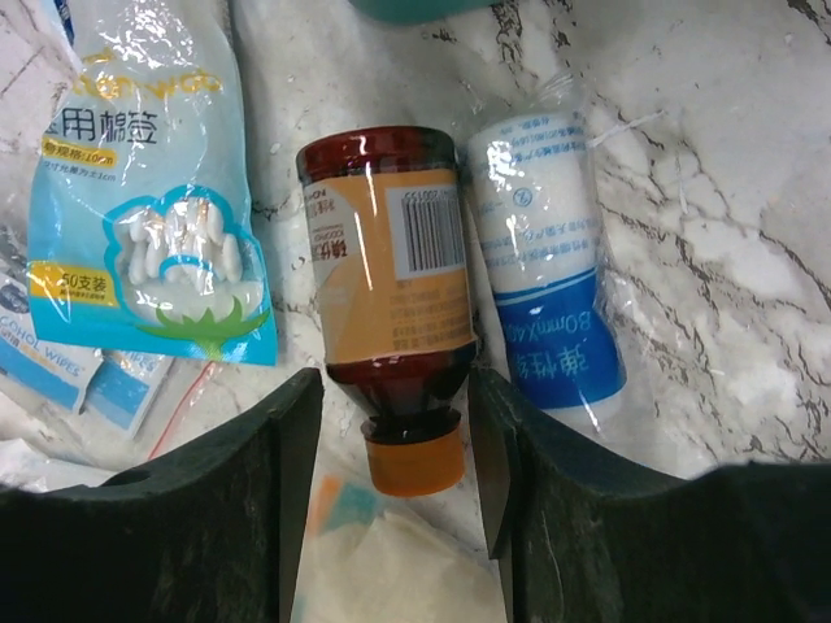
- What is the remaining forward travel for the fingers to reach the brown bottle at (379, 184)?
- roughly 24 millimeters
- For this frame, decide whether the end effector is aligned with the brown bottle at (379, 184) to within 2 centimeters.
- nope
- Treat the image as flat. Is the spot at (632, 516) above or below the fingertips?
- below
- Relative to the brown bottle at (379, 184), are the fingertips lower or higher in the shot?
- lower
